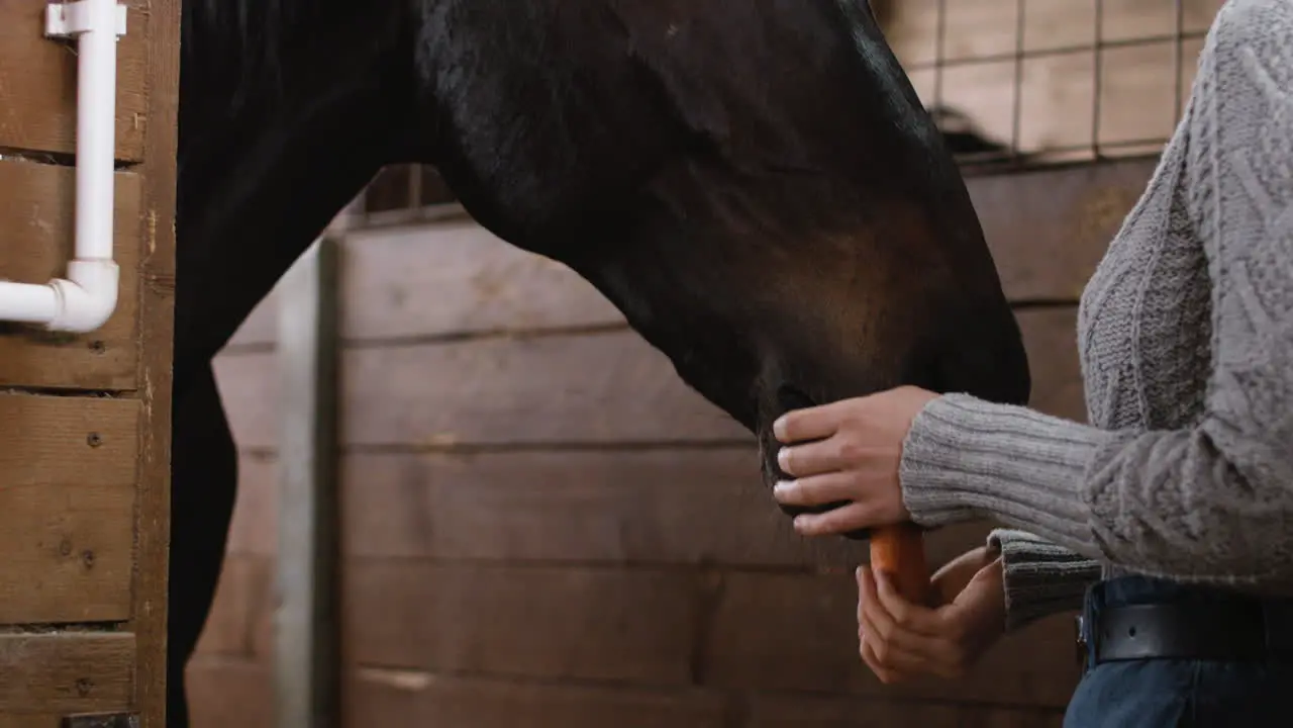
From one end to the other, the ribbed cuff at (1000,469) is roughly ten centimetres.
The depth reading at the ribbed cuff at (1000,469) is one hundred thirty-four centimetres.
